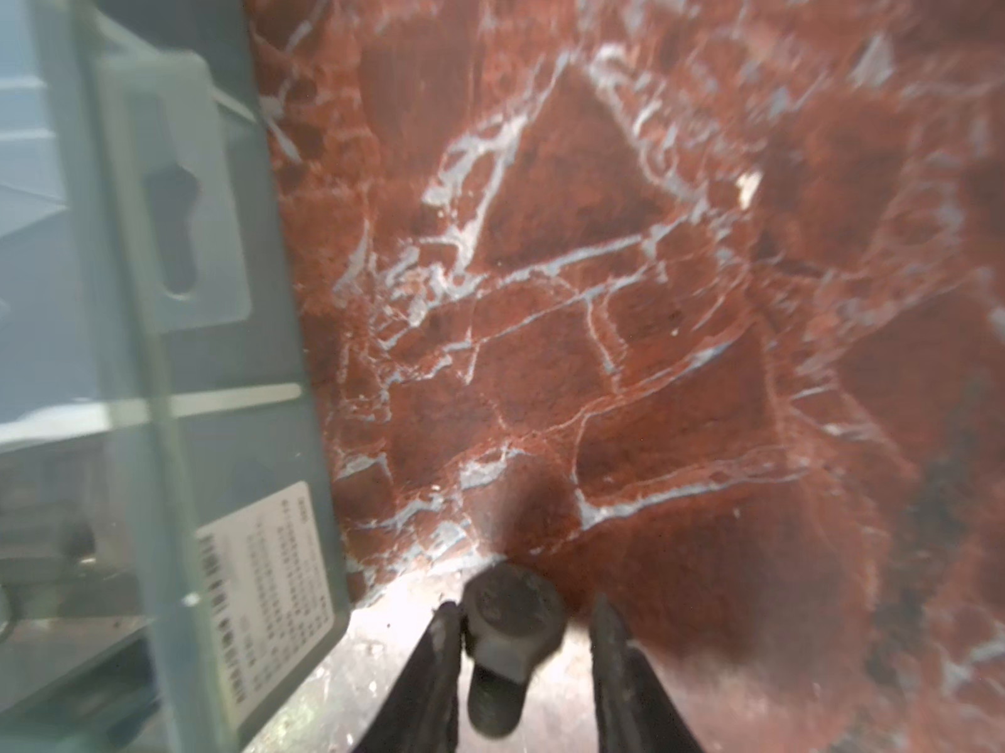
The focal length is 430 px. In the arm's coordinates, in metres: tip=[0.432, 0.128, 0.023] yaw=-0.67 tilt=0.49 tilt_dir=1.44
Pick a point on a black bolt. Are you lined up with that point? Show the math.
Black bolt: at (508, 626)
Spot straight below the gripper: (516, 621)
Error right in the image ~ 0.000 m
Error up in the image ~ 0.002 m
Image right, in the arm's axes = (cos(yaw), sin(yaw)) = (cos(-0.67), sin(-0.67)) = (0.784, -0.621)
Image up, in the arm's axes = (-sin(yaw), cos(yaw)) = (0.621, 0.784)
Move = error right * image right + error up * image up = 0.000 * (0.784, -0.621) + 0.002 * (0.621, 0.784) = (0.001, 0.002) m
Goal = tip + move = (0.432, 0.128) + (0.001, 0.002) = (0.433, 0.130) m
Distance to move = sqrt(0.001**2 + 0.002**2) = 0.002 m
Lined up (within 0.02 m)? 0.002 < 0.02, so yes
